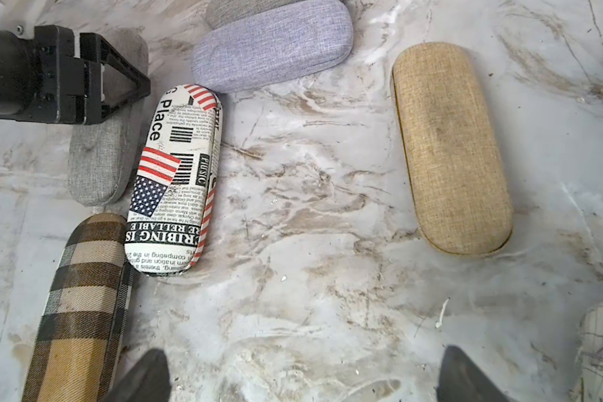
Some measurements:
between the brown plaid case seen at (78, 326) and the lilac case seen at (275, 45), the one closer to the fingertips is the brown plaid case.
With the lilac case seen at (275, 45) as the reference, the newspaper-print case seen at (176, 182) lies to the left in the picture.
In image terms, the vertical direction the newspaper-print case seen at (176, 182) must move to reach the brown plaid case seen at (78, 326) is down.
